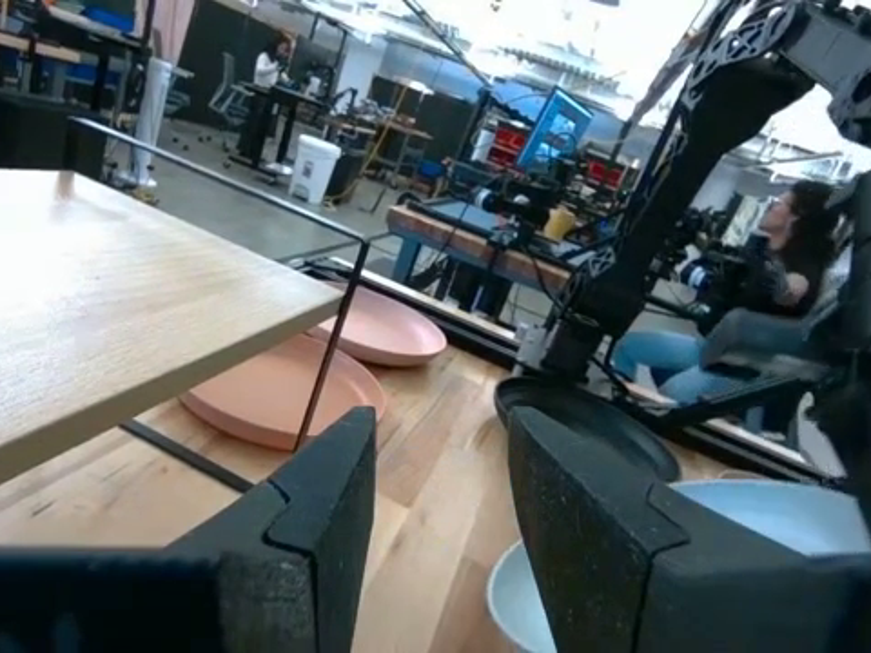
Q: Would lining up on the pink plate at <262, 418> mean heading right? Reply YES or NO.
A: NO.
